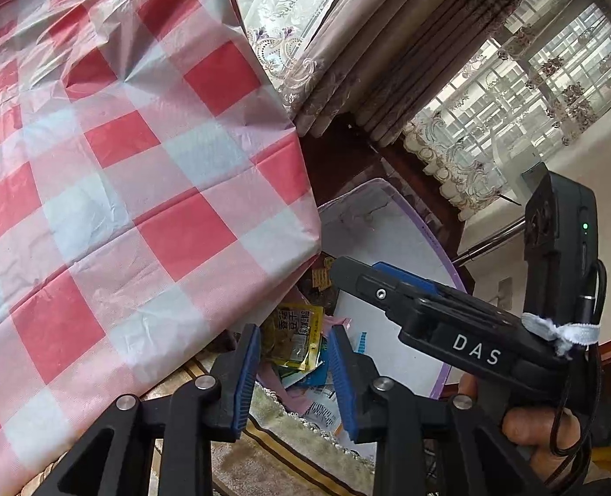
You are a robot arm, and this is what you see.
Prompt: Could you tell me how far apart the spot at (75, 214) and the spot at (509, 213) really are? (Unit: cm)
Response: Estimated: 167.5 cm.

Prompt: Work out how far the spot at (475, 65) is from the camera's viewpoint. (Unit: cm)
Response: It's 107.7 cm away.

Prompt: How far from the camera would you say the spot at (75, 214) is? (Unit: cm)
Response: Roughly 13.5 cm from the viewpoint.

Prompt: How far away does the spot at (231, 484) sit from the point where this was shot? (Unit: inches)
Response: 3.2 in or so.

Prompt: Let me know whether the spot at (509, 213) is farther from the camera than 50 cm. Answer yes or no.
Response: yes

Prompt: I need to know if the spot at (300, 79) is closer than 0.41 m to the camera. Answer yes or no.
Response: no

